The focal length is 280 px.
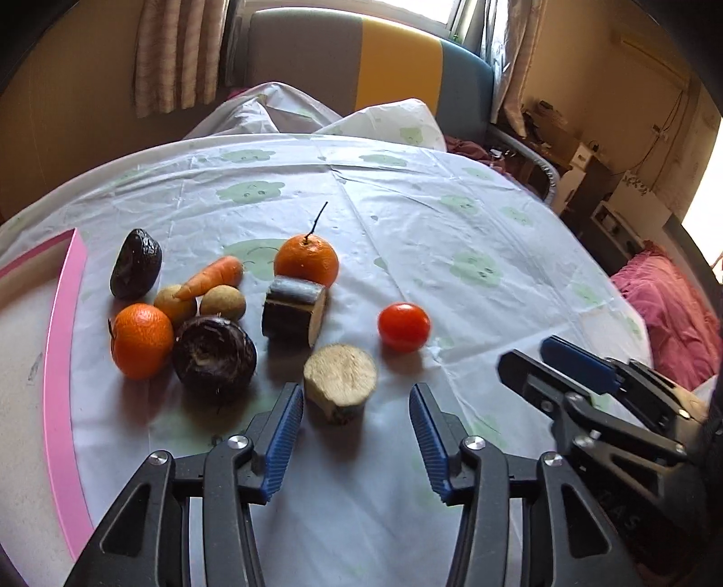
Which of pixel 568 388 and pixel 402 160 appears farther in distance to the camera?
pixel 402 160

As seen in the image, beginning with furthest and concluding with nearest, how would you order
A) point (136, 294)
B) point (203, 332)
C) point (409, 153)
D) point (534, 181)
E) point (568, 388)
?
point (534, 181) → point (409, 153) → point (136, 294) → point (203, 332) → point (568, 388)

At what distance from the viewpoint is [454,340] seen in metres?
0.18

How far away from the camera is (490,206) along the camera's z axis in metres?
0.33

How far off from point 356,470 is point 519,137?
1606 millimetres

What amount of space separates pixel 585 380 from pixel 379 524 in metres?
0.13

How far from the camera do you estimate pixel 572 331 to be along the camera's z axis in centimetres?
21.2

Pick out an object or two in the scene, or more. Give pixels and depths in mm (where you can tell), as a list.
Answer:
- red tomato (403, 326): 151 mm
- cloud-print tablecloth (407, 226): 248 mm
- carrot (213, 276): 146 mm
- pink blanket (669, 307)
- pink-rimmed tray (63, 361)

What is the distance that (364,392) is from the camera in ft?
0.38

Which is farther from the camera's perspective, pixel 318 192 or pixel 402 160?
pixel 402 160

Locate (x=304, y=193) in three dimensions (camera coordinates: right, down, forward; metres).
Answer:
(-0.050, -0.119, 0.250)

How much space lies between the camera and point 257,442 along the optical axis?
3.02 inches

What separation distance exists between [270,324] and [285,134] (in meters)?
0.36

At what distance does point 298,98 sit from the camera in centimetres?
53.3

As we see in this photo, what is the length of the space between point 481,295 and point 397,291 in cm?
7.5

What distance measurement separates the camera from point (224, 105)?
47.4 cm

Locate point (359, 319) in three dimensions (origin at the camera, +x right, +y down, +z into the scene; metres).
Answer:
(0.002, 0.003, 0.173)

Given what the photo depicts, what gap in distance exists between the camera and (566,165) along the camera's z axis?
1152 millimetres
